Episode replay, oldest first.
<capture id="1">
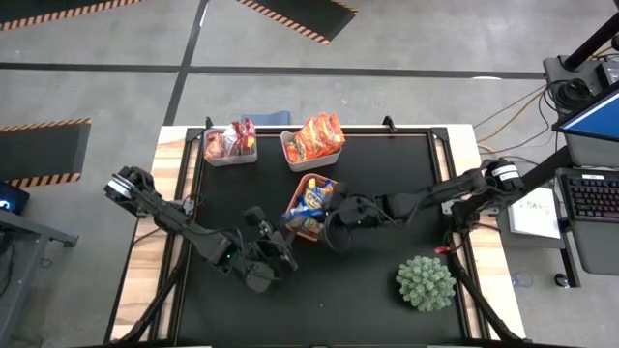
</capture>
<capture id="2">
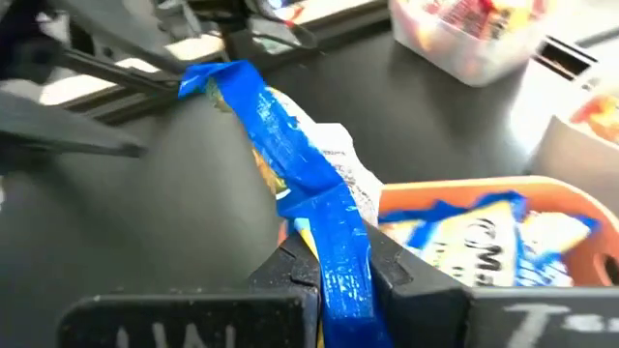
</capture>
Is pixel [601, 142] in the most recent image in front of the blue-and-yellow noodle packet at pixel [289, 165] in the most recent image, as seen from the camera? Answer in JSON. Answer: {"result": false}
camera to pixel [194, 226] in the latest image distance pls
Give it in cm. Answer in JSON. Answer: {"result_cm": 32.6}
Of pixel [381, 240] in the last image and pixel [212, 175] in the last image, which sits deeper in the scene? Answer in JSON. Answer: {"result": "pixel [212, 175] in the last image"}
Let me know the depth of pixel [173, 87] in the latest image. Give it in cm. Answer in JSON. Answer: {"result_cm": 48.5}
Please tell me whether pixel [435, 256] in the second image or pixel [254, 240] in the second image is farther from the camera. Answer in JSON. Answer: {"result": "pixel [254, 240] in the second image"}
